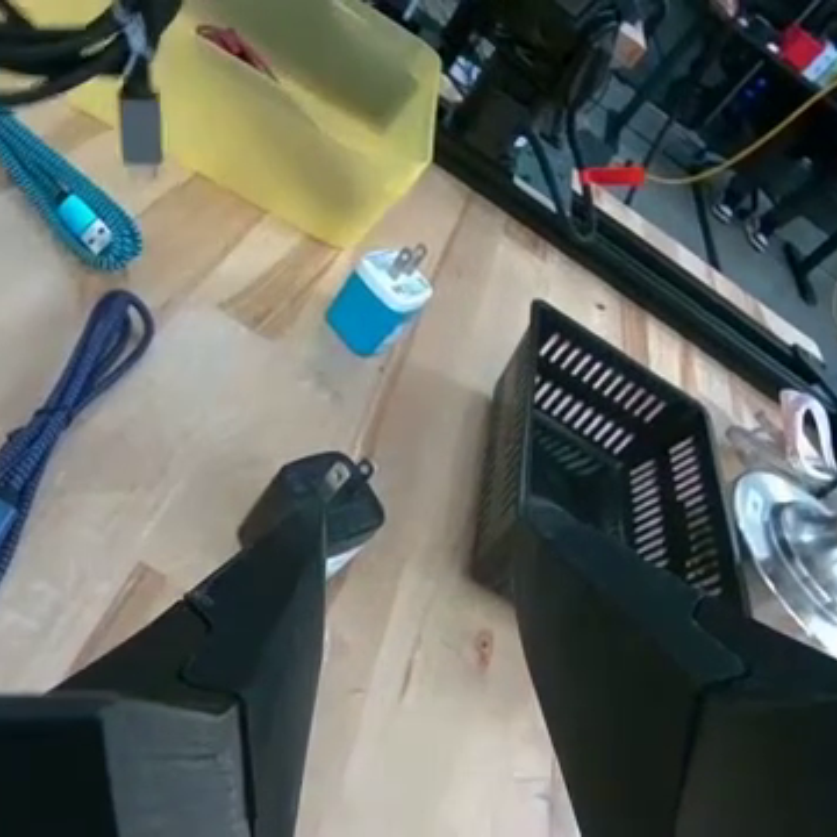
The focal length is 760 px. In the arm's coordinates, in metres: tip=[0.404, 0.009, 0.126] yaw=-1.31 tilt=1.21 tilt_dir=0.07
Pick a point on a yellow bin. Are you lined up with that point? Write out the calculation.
Yellow bin: at (310, 140)
Spot straight below the gripper: (157, 828)
Error right in the picture ~ -0.001 m
Error up in the picture ~ 0.296 m
Picture right, in the arm's axes = (cos(yaw), sin(yaw)) = (cos(-1.31), sin(-1.31)) = (0.258, -0.966)
Picture up, in the arm's axes = (-sin(yaw), cos(yaw)) = (0.966, 0.258)
Move = error right * picture right + error up * picture up = -0.001 * (0.258, -0.966) + 0.296 * (0.966, 0.258) = (0.286, 0.077) m
Target = tip + move = (0.404, 0.009) + (0.286, 0.077) = (0.690, 0.086) m
Distance to move = sqrt(0.286**2 + 0.077**2) = 0.296 m
Lined up (within 0.02 m)? 0.296 >= 0.02, so no
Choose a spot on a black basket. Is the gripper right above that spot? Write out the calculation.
Black basket: at (601, 433)
Spot straight below the gripper: (157, 828)
Error right in the picture ~ 0.195 m
Error up in the picture ~ 0.222 m
Picture right, in the arm's axes = (cos(yaw), sin(yaw)) = (cos(-1.31), sin(-1.31)) = (0.258, -0.966)
Picture up, in the arm's axes = (-sin(yaw), cos(yaw)) = (0.966, 0.258)
Move = error right * picture right + error up * picture up = 0.195 * (0.258, -0.966) + 0.222 * (0.966, 0.258) = (0.265, -0.131) m
Target = tip + move = (0.404, 0.009) + (0.265, -0.131) = (0.669, -0.122) m
Distance to move = sqrt(0.265**2 + (-0.131)**2) = 0.296 m
Lined up (within 0.02 m)? 0.296 >= 0.02, so no
